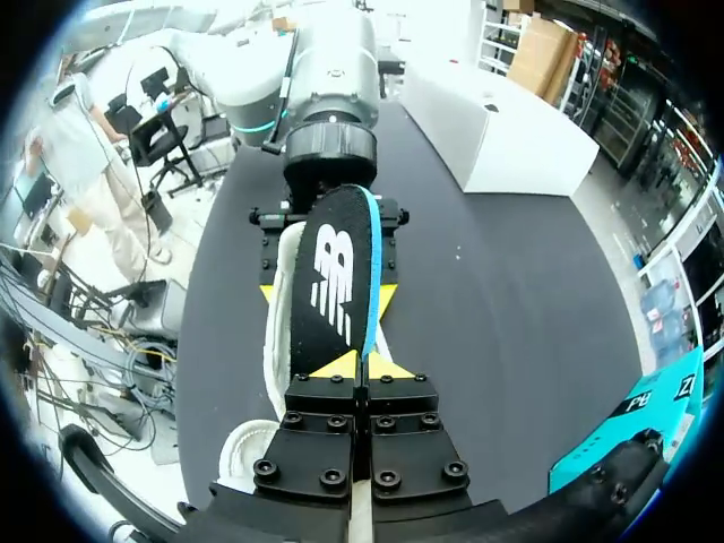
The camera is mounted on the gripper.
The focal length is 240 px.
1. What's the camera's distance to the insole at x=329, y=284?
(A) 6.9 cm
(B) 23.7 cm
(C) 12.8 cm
C
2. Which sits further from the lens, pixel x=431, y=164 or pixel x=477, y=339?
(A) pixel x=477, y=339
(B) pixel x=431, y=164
B
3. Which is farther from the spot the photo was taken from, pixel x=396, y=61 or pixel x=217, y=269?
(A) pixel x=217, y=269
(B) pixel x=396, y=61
B
